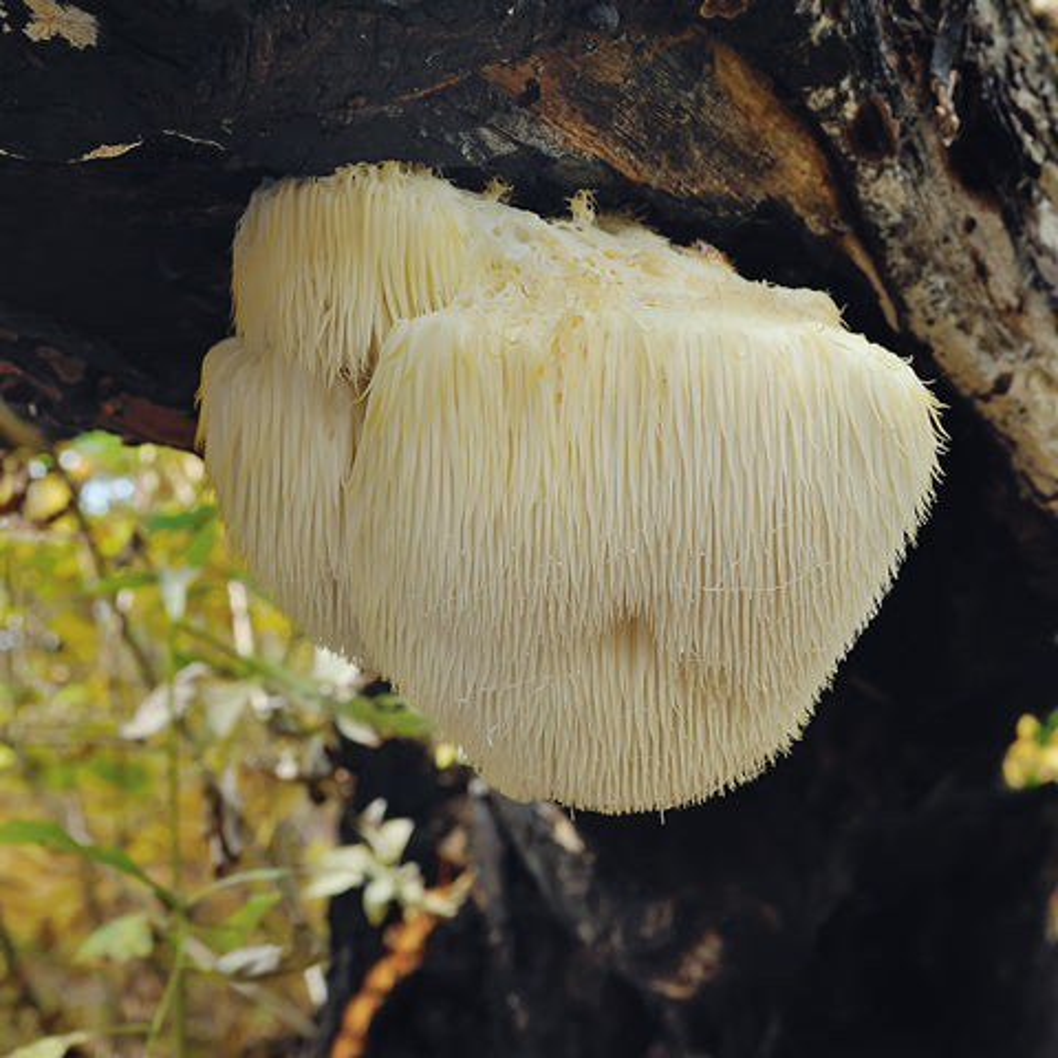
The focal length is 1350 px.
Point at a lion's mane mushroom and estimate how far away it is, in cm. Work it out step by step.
Pixel: (558, 474)
Endpoints: (234, 296), (856, 633)
Span in the image = sqrt((856 - 234)^2 + (633 - 296)^2) = 707 px
Physical span ≈ 20.4 cm
Distance = focal length * physical span / span in the image = 1350 * 20.4 / 707 = 39.0 cm
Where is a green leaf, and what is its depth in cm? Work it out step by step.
Pixel: (243, 880)
Endpoints: (188, 900), (292, 867)
Span in the image = sqrt((292 - 188)^2 + (900 - 867)^2) = 109 px
Physical span ≈ 4.4 cm
Distance = focal length * physical span / span in the image = 1350 * 4.4 / 109 = 54.5 cm
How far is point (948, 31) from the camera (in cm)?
43.3
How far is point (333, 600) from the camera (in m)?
0.425
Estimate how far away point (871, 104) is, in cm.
42.2
